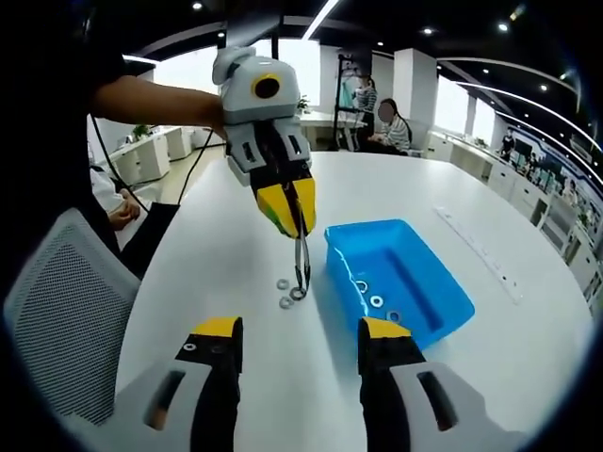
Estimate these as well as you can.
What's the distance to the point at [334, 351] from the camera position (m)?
0.166 meters
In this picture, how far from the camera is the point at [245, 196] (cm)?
41.6 centimeters
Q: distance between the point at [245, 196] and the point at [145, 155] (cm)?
321.8 centimeters
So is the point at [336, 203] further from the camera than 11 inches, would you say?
yes
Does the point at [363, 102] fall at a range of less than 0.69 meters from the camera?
no
